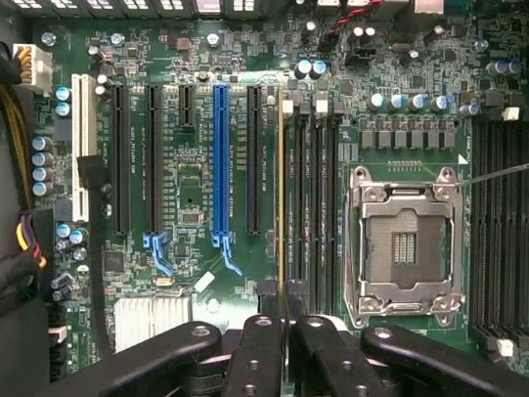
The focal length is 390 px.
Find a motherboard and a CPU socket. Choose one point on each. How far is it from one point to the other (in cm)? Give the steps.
Motherboard: pixel (274, 151), depth ~ 24.0 cm
CPU socket: pixel (402, 225), depth ~ 24.1 cm
Offset in the image plane ~ 9.3 cm
Depth offset = 24.1 - 24.0 = 0.1 cm
Total distance = sqrt(offset in the image plane**2 + depth offset**2) = sqrt(9.3**2 + 0.1**2) = 9.3 cm
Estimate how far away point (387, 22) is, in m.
0.241
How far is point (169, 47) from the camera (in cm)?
23.7
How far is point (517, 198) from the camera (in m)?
0.246
